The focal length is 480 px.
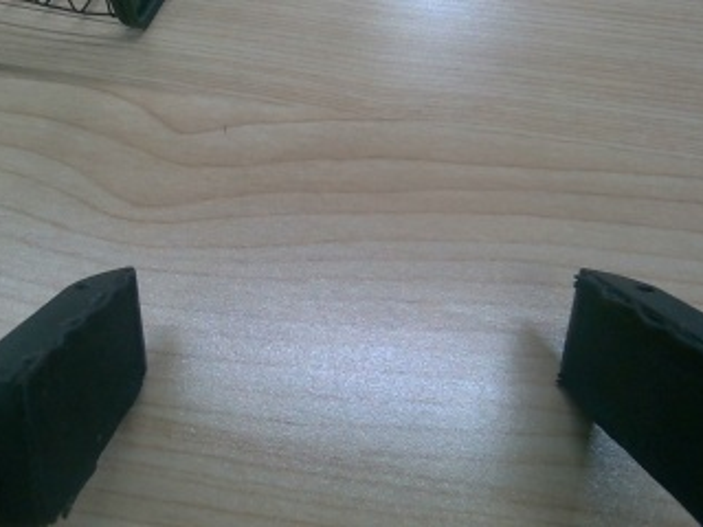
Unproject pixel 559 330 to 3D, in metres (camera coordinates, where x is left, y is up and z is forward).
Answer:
(-0.046, -0.015, 0.110)

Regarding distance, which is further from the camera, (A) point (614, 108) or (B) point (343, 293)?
(A) point (614, 108)

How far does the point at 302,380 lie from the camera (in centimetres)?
10.0

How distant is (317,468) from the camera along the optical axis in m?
0.093

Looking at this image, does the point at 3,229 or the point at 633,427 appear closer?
the point at 633,427

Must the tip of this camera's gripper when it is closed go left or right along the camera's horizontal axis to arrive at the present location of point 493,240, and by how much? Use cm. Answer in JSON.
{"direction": "right", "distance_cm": 3.5}

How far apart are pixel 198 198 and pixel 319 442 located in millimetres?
66

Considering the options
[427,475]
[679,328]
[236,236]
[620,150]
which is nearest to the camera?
[679,328]

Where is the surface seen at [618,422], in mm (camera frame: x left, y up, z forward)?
(-42, -25, 79)

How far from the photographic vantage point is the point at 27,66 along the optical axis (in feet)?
0.445

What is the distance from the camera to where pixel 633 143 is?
13.6 cm

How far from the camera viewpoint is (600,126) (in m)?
0.139

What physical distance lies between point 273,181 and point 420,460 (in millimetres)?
74

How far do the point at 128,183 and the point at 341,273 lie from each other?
0.060 m

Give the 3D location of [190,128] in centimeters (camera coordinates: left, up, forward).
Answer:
(4.5, 3.7, 12.9)

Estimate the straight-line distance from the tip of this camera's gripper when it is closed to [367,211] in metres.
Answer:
0.021

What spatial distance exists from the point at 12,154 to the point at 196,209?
55 mm

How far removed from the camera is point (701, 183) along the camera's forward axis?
0.132 meters

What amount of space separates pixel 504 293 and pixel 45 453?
0.309 feet

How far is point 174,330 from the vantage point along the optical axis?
103mm

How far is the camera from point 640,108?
0.469ft

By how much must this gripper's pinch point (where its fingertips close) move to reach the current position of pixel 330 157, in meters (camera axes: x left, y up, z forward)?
(0.005, 0.035, 0.015)

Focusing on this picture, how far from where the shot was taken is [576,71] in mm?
148

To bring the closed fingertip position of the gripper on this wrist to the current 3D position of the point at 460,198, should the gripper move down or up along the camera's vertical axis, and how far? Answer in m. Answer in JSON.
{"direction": "up", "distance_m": 0.023}

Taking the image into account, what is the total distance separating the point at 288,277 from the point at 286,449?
1.48 inches

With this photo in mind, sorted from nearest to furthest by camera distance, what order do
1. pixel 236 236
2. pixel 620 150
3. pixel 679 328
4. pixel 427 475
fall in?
pixel 679 328
pixel 427 475
pixel 236 236
pixel 620 150
